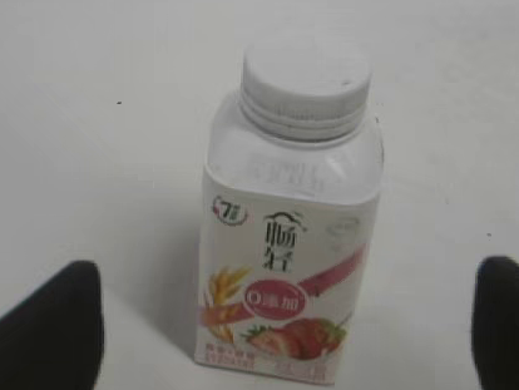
By how much, and which way, is the bottle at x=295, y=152 off to the side of the gripper? 3 mm to the right
By how much, and which way, is the white cap off to the side of the gripper? 5 mm to the right
Is the gripper going to be short of the bottle even after moving 100 mm in the direction it points? (Y/N) N
How far do you have to raise or lower the gripper, in its own frame, to point straight at the white cap? 24 mm up
Along the tool's pointing axis, how far past the tip is the white cap? roughly 69 mm
